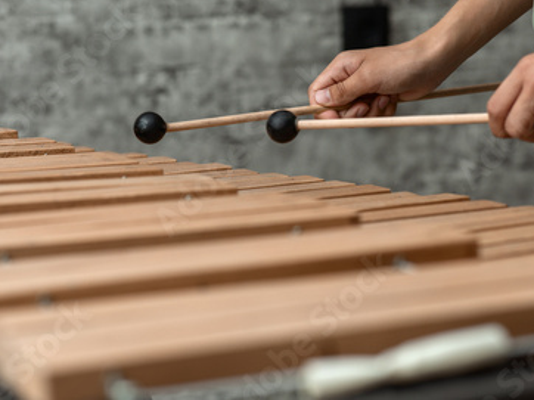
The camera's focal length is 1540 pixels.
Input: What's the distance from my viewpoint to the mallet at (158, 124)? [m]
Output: 1.40 m
